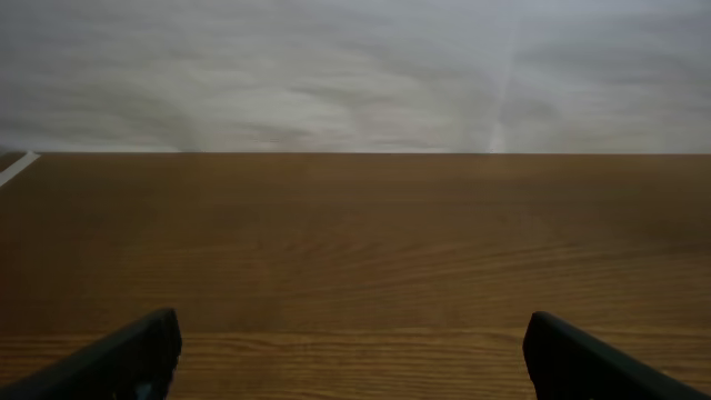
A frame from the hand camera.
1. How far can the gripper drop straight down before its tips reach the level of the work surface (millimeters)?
174 millimetres.
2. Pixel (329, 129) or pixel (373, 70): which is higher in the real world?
Pixel (373, 70).
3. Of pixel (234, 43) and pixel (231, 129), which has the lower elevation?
Pixel (231, 129).
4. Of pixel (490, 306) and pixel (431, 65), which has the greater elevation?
Pixel (431, 65).
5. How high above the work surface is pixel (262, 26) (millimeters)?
202 millimetres.
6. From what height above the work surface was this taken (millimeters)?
255 millimetres.
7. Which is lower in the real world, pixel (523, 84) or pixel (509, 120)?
Pixel (509, 120).
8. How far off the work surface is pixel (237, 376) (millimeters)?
0 millimetres.
